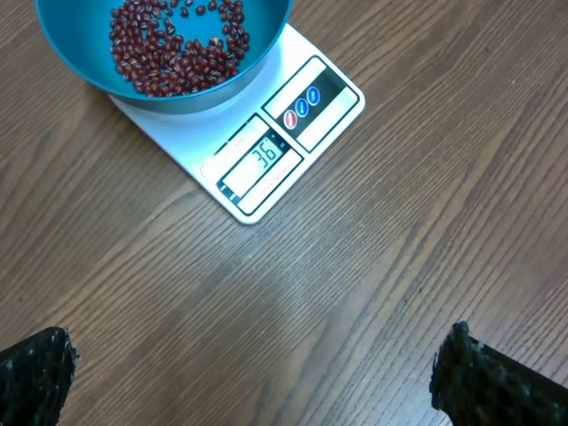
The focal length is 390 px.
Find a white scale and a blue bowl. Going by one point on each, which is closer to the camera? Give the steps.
White scale: at (247, 143), depth ≈ 31.2 cm
Blue bowl: at (73, 19), depth ≈ 26.6 cm
Comparison: 26.6 < 31.2
Closer to the camera: blue bowl
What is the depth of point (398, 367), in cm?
30.7
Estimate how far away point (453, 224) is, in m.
0.33
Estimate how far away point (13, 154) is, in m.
0.33
